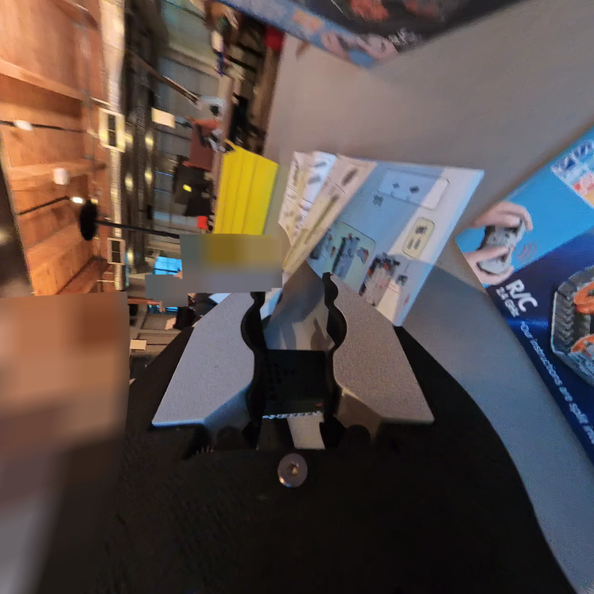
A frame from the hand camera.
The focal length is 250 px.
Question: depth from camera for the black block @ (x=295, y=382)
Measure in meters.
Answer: 0.236 m

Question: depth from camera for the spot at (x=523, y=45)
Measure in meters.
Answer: 0.124 m

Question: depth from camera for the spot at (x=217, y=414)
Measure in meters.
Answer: 0.065 m

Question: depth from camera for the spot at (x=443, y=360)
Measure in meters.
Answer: 0.147 m

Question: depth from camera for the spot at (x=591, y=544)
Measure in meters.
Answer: 0.088 m

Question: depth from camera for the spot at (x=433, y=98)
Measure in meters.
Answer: 0.172 m

